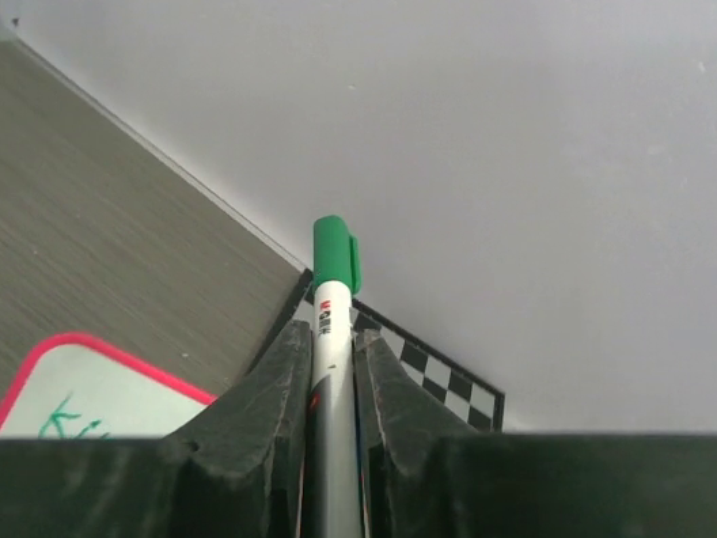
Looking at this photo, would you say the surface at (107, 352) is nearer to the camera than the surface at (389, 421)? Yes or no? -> no
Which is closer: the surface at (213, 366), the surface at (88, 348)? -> the surface at (88, 348)
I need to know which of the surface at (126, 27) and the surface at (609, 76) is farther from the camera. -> the surface at (126, 27)
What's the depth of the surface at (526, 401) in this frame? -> 30 inches
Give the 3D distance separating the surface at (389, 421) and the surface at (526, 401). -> 28 inches
